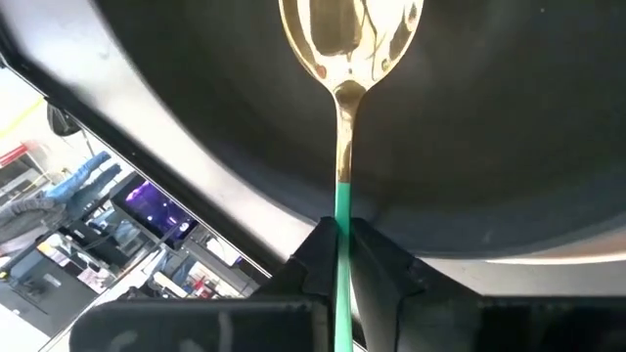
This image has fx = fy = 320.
The spot at [521, 281] vs the spot at [421, 39]: is the first one nearer the camera? (Y/N)
N
I need the actual distance from the gold bowl at [349, 35] to the spot at [521, 281], not the on-screen one.
They're about 20.0 centimeters apart.
What's the depth to the gold bowl at [349, 35]?
Depth: 9.5 centimeters.
Say which is more distant from the camera: the spot at [152, 288] or the spot at [405, 213].
The spot at [152, 288] is further away.
For this image, determine the depth of the spot at [536, 222].
Estimated at 7.1 centimeters.
Determine the distance from the spot at [152, 288] to the spot at [536, 222].
About 310.6 centimeters, straight-line.
